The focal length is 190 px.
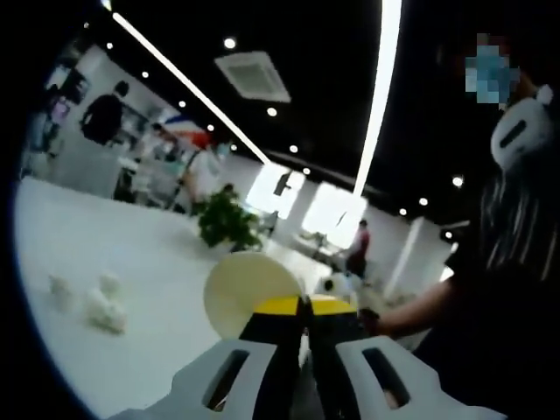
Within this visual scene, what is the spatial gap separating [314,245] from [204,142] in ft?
14.72

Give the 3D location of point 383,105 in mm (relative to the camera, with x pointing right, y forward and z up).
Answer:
(908, 1619, 1192)

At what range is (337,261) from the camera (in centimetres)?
317.5

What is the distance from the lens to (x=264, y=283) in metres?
0.11

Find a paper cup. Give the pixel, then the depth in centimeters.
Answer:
(248,293), 10.6 centimeters

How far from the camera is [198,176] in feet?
4.53

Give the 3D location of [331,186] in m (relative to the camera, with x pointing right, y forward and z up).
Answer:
(0.927, 5.443, 0.848)

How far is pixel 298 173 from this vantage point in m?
5.66

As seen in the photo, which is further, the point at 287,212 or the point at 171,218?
the point at 287,212

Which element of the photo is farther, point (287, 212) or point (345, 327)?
point (287, 212)

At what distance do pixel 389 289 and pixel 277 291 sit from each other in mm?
4823

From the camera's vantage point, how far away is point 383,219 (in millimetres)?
4952

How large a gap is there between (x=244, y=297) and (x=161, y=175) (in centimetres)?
280.2

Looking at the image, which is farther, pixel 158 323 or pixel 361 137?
pixel 361 137

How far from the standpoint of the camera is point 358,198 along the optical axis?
520.2 centimetres

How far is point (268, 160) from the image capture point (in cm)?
576.3

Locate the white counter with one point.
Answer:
(105, 236)

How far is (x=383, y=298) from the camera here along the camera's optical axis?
401.6cm

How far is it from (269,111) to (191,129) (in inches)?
124.44
